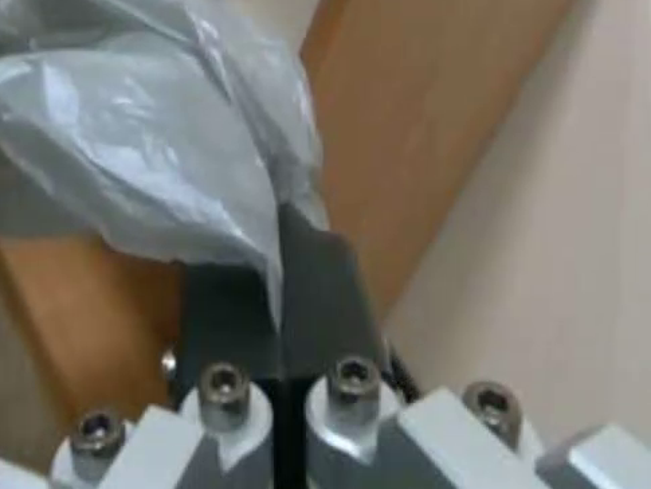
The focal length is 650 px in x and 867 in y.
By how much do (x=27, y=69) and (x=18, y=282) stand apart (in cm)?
45.7

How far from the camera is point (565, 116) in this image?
1.894 feet

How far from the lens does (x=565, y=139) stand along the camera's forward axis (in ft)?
1.909

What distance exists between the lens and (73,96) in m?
0.111

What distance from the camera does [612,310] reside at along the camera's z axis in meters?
0.596

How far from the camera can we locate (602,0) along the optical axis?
21.24 inches

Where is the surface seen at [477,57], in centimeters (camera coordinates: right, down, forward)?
(9.8, -9.4, 44.8)

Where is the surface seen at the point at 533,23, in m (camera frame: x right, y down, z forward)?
(0.150, -0.123, 0.504)

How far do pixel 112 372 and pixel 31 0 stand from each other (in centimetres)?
43.5

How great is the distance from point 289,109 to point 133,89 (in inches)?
1.23

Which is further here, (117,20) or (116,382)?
(116,382)

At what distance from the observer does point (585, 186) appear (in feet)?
1.912

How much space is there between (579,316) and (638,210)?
0.088 m

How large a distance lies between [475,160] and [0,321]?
1.464 feet

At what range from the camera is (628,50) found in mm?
537

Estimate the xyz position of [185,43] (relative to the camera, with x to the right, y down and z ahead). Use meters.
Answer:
(-0.028, -0.030, 0.125)

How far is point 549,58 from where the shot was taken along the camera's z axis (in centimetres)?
57.3

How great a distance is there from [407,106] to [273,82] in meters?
0.284

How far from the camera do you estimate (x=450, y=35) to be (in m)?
0.385
